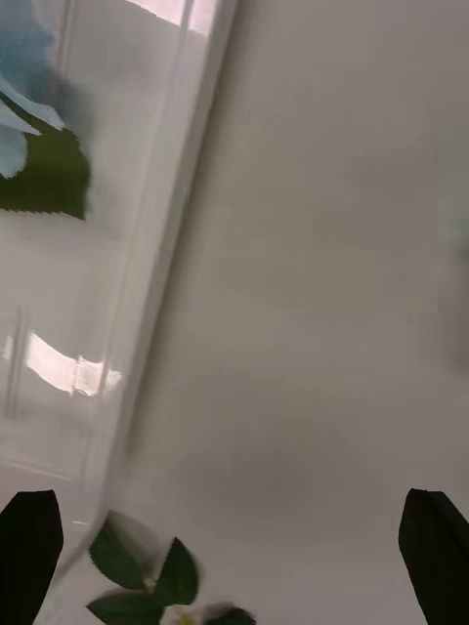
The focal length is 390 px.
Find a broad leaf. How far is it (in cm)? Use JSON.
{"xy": [180, 578], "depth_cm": 28.4}
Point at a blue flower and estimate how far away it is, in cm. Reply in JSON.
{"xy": [23, 46], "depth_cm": 18.5}
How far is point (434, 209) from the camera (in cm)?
21.4
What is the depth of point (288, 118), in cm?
20.0
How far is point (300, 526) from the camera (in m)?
0.275
